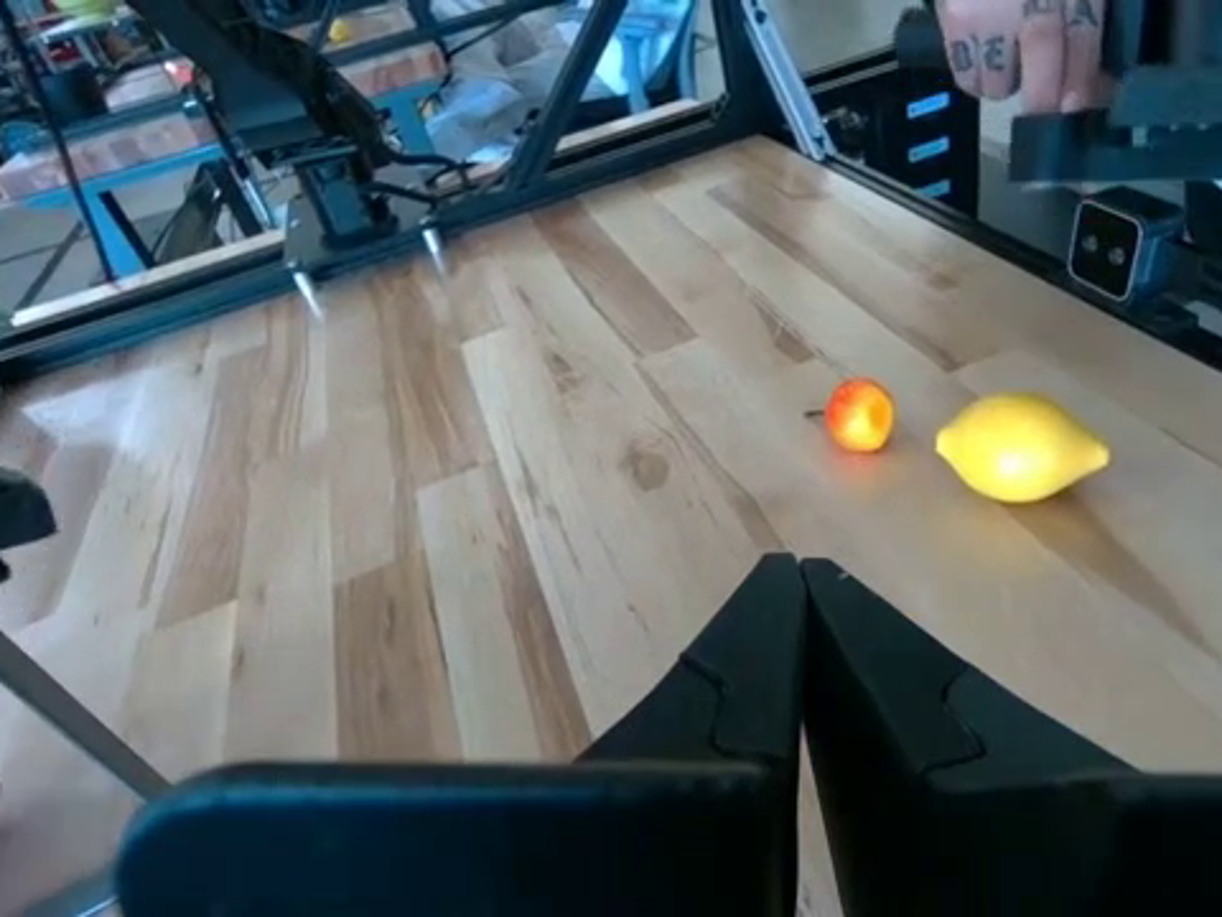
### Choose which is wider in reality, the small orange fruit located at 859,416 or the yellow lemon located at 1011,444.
yellow lemon

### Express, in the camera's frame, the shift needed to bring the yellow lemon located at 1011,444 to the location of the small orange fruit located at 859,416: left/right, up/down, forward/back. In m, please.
left: 0.050, up: 0.014, forward: 0.051

